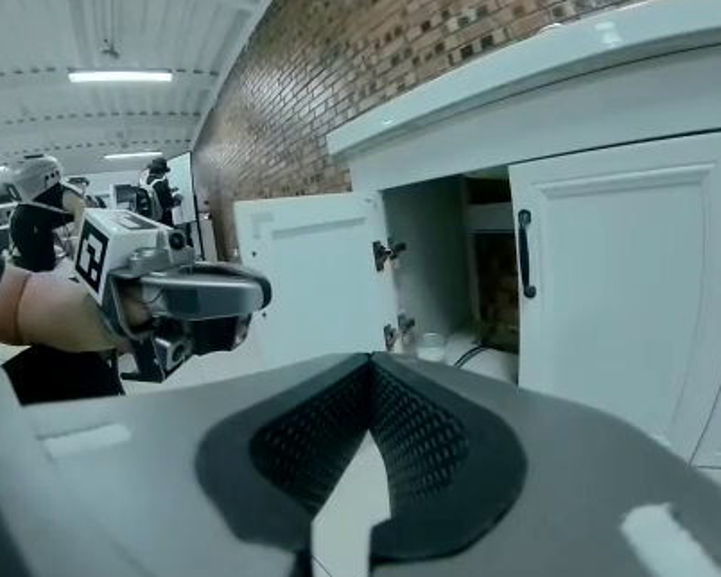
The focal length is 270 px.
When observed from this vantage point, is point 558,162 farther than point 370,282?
No

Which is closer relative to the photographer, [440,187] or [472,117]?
[472,117]

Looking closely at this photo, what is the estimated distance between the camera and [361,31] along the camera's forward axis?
0.90m

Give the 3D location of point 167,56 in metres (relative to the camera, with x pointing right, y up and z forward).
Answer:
(-2.496, 2.704, 2.152)

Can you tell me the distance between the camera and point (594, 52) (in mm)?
159

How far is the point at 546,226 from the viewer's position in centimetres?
31.2

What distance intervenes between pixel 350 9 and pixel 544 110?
1.34 metres

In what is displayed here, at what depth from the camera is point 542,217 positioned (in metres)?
0.31

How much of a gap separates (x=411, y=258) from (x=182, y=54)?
3.91m

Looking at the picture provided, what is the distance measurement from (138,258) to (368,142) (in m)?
0.43

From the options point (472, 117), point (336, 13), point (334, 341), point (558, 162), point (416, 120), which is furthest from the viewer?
point (336, 13)

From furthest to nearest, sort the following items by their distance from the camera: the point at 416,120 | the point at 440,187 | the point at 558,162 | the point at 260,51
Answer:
the point at 260,51
the point at 440,187
the point at 416,120
the point at 558,162

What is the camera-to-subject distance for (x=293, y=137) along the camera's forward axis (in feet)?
5.17

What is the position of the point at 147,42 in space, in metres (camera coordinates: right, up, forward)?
(-2.551, 2.632, 1.808)

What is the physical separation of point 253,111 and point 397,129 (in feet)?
7.48

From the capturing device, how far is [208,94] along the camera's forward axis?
307.8cm

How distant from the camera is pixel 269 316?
42.9 cm

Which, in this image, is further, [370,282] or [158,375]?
[370,282]

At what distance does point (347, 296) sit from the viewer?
512 millimetres

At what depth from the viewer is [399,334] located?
2.004 feet

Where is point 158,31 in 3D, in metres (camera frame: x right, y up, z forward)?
(-2.313, 2.631, 1.699)

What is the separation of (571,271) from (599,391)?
18.9cm

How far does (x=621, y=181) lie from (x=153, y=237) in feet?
1.68
